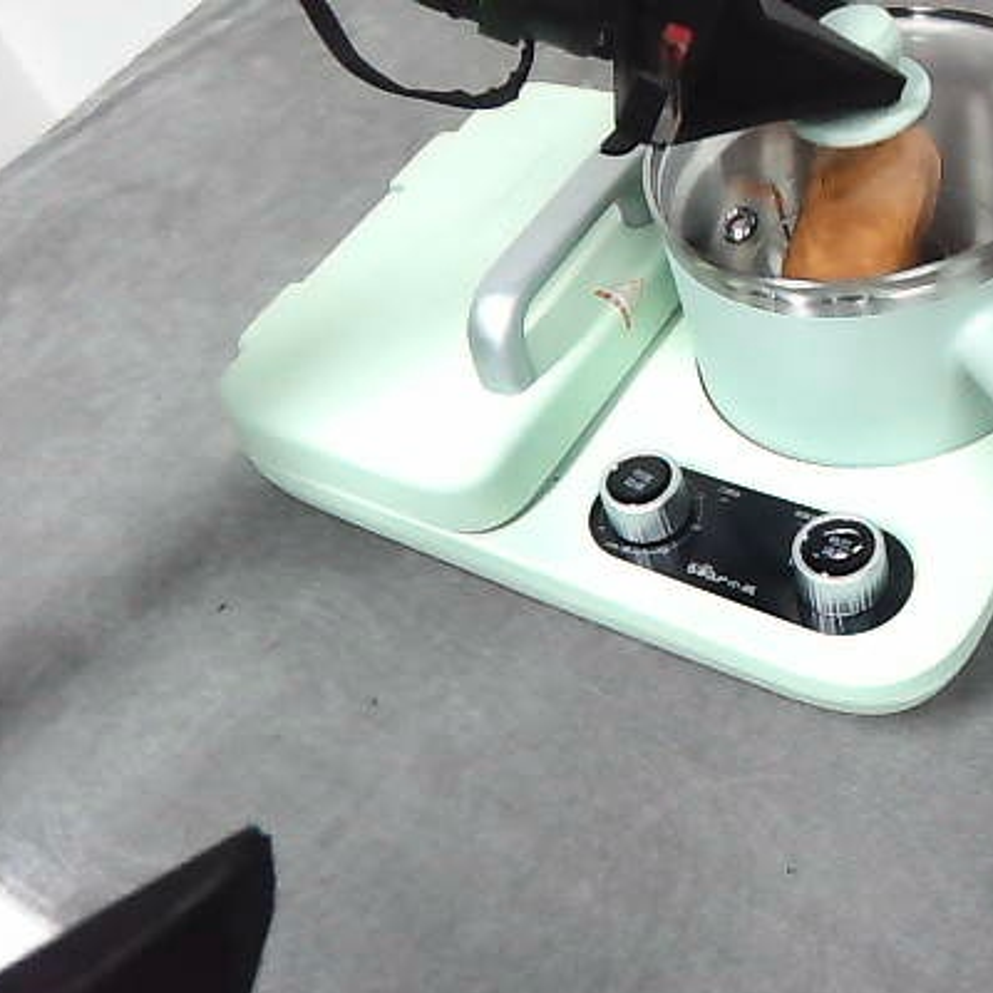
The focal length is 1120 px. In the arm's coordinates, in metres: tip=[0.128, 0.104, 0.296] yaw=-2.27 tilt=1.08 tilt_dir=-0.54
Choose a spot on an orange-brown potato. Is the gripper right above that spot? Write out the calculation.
Orange-brown potato: pixel (865, 204)
Going straight down, the gripper lands: below the picture
Gap right in the picture ≈ 0.045 m
Gap up in the picture ≈ 0.306 m
Picture right, in the arm's axes = (cos(yaw), sin(yaw)) = (cos(-2.27), sin(-2.27)) = (-0.644, -0.765)
Picture up, in the arm's axes = (-sin(yaw), cos(yaw)) = (0.765, -0.644)
Move = gap right × picture right + gap up × picture up = 0.045 × (-0.644, -0.765) + 0.306 × (0.765, -0.644) = (0.205, -0.231) m
New position = tip + move = (0.128, 0.104) + (0.205, -0.231) = (0.333, -0.127) m
Distance to move = √(0.205² + (-0.231)²) = 0.309 m
Lined up (within 0.02 m)? 0.309 ≥ 0.02, so no
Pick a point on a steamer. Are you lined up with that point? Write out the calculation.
Steamer: pixel (867, 348)
Going straight down, the gripper lands: below the picture
Gap right in the picture ≈ 0.037 m
Gap up in the picture ≈ 0.253 m
Picture right, in the arm's axes = (cos(yaw), sin(yaw)) = (cos(-2.27), sin(-2.27)) = (-0.644, -0.765)
Picture up, in the arm's axes = (-sin(yaw), cos(yaw)) = (0.765, -0.644)
Move = gap right × picture right + gap up × picture up = 0.037 × (-0.644, -0.765) + 0.253 × (0.765, -0.644) = (0.170, -0.191) m
New position = tip + move = (0.128, 0.104) + (0.170, -0.191) = (0.298, -0.087) m
Distance to move = √(0.170² + (-0.191)²) = 0.256 m
Lined up (within 0.02 m)? 0.256 ≥ 0.02, so no
